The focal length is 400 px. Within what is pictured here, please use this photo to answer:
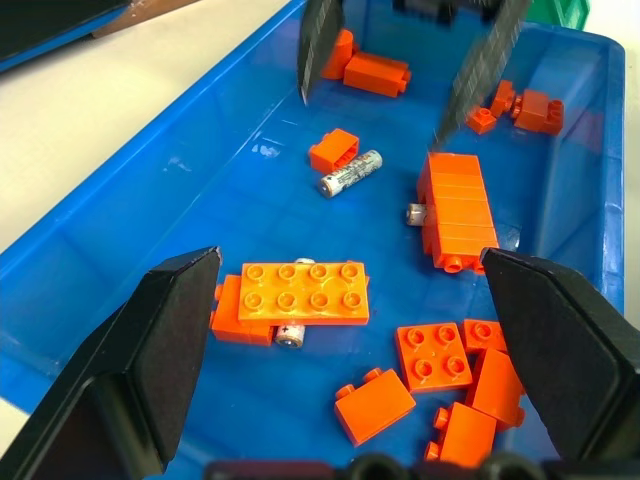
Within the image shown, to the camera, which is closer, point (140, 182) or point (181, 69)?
point (140, 182)

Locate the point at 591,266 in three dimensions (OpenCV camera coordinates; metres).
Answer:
(0.113, 0.010, 0.164)

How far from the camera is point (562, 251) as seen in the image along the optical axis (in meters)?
0.196

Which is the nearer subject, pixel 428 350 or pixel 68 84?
pixel 428 350

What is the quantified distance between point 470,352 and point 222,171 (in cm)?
18.1

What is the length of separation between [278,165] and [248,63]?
0.065 metres

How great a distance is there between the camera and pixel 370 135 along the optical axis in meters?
0.282

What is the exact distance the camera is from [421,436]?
0.552ft

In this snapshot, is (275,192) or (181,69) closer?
(275,192)

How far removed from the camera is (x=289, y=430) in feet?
0.554

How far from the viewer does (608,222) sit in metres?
0.171

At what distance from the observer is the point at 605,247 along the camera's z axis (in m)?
0.163

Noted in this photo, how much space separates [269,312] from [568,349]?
0.129 metres

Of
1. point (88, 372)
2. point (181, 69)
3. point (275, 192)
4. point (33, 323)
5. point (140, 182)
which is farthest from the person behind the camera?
point (181, 69)

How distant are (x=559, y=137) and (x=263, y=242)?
0.733 feet

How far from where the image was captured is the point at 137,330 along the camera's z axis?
0.210 feet

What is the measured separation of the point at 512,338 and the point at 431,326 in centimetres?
10.5

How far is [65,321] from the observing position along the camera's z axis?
0.177 metres

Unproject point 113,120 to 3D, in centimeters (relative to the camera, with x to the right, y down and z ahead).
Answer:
(-15.0, -8.9, 28.3)

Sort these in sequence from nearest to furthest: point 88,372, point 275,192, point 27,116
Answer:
point 88,372 < point 275,192 < point 27,116

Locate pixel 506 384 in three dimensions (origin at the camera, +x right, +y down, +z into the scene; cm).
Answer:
(8.0, 6.1, 17.0)

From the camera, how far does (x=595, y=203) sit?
184 millimetres

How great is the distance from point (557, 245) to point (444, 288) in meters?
0.063
